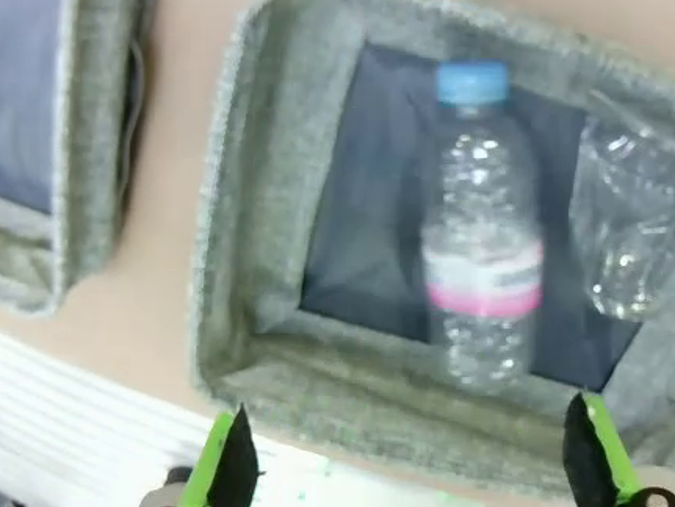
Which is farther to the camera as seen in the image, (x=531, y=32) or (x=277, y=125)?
(x=277, y=125)

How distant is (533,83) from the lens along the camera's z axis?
0.258 meters

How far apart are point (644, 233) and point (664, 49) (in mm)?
98

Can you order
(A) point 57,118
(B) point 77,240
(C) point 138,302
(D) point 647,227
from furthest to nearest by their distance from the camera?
(C) point 138,302
(B) point 77,240
(D) point 647,227
(A) point 57,118

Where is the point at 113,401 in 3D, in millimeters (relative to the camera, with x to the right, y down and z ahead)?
(-264, 170, 622)

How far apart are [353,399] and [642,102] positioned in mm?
214

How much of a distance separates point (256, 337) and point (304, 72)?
0.508ft

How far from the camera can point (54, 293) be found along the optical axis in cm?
28.8

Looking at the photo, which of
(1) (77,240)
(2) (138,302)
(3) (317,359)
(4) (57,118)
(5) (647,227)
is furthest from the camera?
(2) (138,302)

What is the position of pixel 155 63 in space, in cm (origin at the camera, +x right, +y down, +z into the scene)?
(-10.1, -10.5, 29.6)

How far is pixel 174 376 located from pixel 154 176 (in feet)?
0.490

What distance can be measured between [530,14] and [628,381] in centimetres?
23.0

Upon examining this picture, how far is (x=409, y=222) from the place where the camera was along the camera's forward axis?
0.307 m

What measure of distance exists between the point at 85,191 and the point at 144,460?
495mm

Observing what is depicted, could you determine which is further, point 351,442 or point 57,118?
point 351,442

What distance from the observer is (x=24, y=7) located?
11.22 inches

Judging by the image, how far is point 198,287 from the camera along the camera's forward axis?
255 millimetres

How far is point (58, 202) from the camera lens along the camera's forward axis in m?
0.256

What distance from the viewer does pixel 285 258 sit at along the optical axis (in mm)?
323

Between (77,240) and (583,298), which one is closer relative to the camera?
(77,240)

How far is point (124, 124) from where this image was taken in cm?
29.8

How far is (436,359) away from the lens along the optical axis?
0.339 m

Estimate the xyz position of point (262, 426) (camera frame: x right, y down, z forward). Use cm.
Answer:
(-4.0, 9.1, 29.2)
